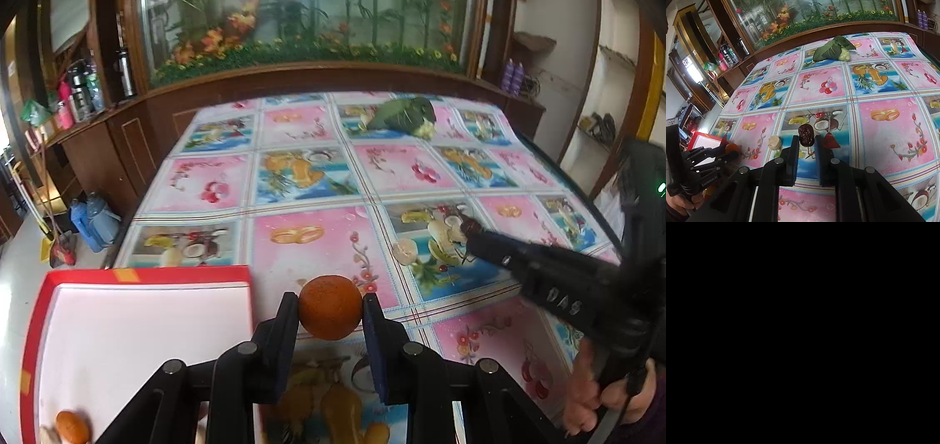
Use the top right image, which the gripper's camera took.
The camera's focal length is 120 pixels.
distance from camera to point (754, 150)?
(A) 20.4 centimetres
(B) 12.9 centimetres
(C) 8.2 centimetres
(A)
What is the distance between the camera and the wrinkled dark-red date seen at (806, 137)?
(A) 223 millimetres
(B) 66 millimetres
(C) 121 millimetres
(C)
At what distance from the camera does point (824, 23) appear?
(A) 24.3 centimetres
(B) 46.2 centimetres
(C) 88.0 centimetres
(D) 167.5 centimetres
(C)
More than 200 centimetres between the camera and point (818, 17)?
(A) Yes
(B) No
(B)
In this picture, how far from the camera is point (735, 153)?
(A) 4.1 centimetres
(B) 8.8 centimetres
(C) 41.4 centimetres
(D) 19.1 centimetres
(D)
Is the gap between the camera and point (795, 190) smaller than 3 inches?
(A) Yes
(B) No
(B)
